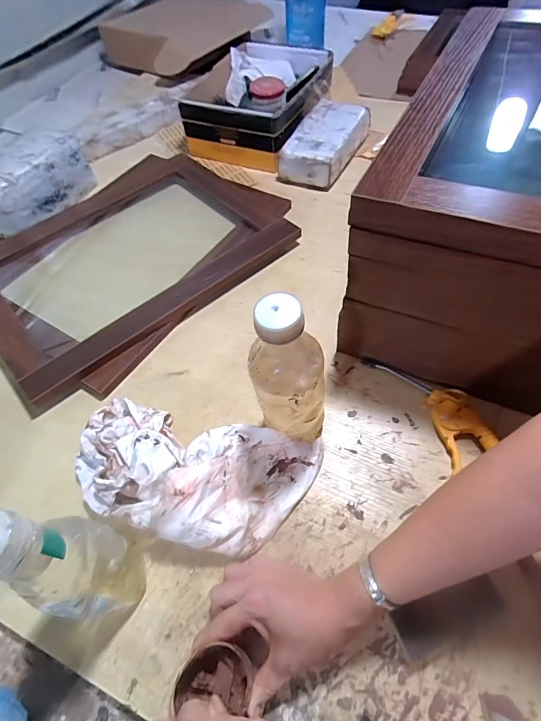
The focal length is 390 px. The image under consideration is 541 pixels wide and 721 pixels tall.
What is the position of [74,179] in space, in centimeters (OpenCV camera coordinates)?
(-37.4, -34.2, 78.9)

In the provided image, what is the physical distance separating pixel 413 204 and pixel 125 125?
82.4 cm

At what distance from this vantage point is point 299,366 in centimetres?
34.8

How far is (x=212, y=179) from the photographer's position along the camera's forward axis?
0.758m

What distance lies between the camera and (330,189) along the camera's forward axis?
2.533 feet

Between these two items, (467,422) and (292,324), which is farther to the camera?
(467,422)

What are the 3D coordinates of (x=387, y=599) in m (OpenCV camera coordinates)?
(0.093, 0.190, 0.288)

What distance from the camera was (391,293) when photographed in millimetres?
410

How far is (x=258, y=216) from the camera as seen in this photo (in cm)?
68.7

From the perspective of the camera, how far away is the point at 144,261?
70.1 centimetres

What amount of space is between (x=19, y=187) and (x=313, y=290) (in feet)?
1.740

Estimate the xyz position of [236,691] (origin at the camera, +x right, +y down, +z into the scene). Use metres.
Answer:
(-0.029, 0.288, 0.313)

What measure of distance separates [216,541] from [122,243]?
56.7cm

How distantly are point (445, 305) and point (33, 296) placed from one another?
609 millimetres

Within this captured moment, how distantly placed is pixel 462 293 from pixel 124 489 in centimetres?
39.7

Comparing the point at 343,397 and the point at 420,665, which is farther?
the point at 343,397

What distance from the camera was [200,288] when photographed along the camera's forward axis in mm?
591

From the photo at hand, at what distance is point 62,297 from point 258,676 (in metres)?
0.589

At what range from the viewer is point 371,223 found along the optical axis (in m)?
0.362

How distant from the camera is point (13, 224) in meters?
0.714

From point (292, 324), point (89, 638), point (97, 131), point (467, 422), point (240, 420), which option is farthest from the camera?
point (97, 131)

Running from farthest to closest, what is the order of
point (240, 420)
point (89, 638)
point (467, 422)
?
point (240, 420)
point (467, 422)
point (89, 638)
